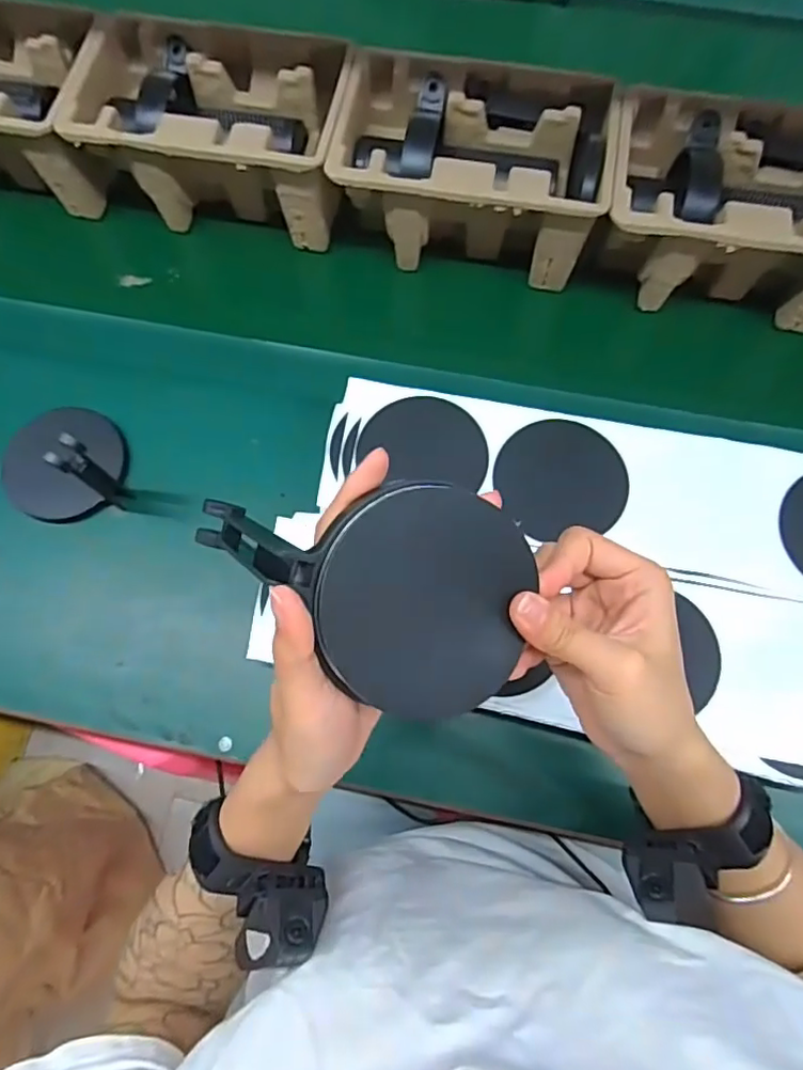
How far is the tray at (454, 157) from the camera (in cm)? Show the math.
Edges: (328, 149), (612, 190)
True size: about 25.4 cm
Size in the image = sqrt((612 - 328)^2 + (190 - 149)^2) = 287 px
Focal length: about 620 px
Depth = focal length * true size / size in the image = 620 * 25.4 / 287 = 54.9 cm
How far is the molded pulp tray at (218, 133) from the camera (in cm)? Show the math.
Edges: (55, 112), (327, 150)
True size: about 25.0 cm
Size in the image = sqrt((327 - 55)^2 + (150 - 112)^2) = 275 px
Depth = focal length * true size / size in the image = 620 * 25.0 / 275 = 56.4 cm
